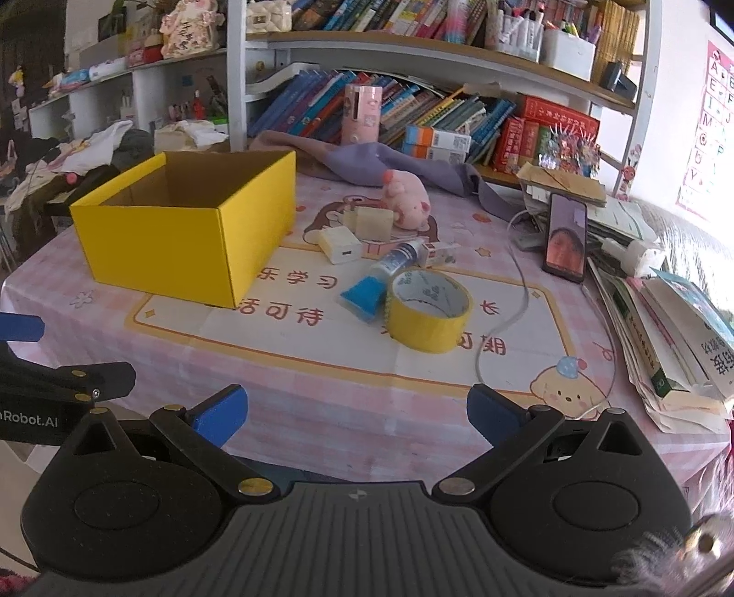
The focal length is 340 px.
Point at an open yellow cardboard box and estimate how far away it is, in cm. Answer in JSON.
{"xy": [184, 239], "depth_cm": 30.2}
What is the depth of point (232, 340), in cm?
31.9
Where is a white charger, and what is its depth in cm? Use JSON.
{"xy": [339, 244], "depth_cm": 42.3}
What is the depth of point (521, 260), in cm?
48.2
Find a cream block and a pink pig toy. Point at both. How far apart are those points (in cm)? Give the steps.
Cream block: pixel (373, 223), depth: about 47.0 cm
Pink pig toy: pixel (408, 197), depth: about 49.0 cm
Difference in the image plane: about 7.1 cm
Depth difference = 49.0 - 47.0 = 2.0 cm
Distance = sqrt(difference in the image plane^2 + depth difference^2) = sqrt(7.1^2 + 2.0^2) = 7.4 cm
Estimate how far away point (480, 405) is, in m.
0.112
